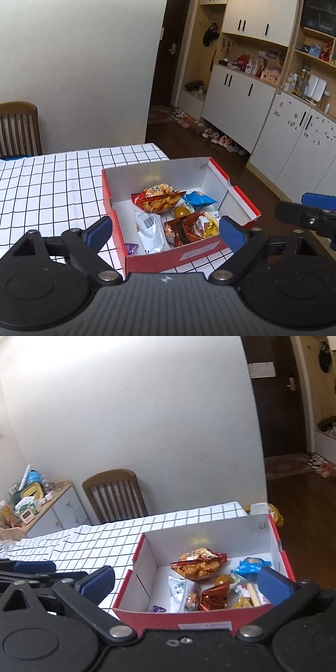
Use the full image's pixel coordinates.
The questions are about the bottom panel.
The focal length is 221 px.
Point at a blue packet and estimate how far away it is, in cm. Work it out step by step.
Location: (250, 566)
Edges: (246, 579), (256, 557)
Size in the image = √((256 - 246)² + (579 - 557)²) = 24 px
Physical size ≈ 4.6 cm
Distance from the camera = focal length · physical size / size in the image = 221 · 4.6 / 24 = 42.4 cm
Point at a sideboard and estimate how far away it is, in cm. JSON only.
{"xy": [45, 528], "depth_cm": 105.5}
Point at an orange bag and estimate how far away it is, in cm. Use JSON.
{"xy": [199, 562], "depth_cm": 41.8}
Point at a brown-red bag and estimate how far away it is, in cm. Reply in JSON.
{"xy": [216, 598], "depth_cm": 36.1}
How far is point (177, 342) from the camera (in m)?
0.941
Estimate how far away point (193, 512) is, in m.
0.707
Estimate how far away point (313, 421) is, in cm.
236.2
